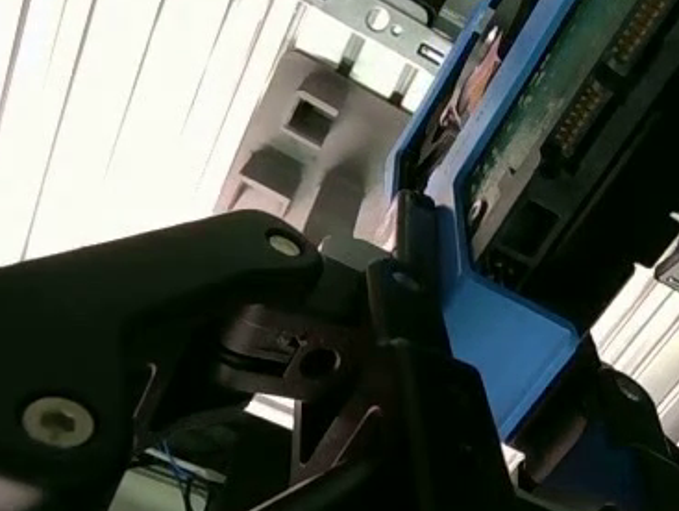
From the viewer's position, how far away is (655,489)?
3.58 inches

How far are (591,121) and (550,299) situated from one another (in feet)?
0.106

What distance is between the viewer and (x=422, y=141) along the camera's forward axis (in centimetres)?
23.2

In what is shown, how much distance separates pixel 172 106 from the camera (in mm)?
535

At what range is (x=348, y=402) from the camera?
0.338 ft

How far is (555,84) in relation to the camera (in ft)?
0.453

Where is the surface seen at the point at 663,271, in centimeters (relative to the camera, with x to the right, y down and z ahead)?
(18.6, 0.8, 40.4)

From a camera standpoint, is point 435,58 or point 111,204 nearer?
point 435,58

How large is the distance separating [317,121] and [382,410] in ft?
1.360

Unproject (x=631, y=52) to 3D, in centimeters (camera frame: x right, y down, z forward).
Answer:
(4.8, -3.3, 11.9)

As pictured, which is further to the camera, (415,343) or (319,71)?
(319,71)

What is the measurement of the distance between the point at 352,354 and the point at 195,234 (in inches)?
1.14

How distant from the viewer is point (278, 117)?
0.520 meters

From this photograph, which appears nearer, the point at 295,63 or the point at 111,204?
the point at 295,63

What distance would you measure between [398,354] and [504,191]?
56 mm

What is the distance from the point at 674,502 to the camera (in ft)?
0.293

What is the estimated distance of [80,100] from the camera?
542mm

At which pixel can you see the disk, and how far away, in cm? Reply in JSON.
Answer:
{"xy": [613, 50], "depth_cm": 12.1}
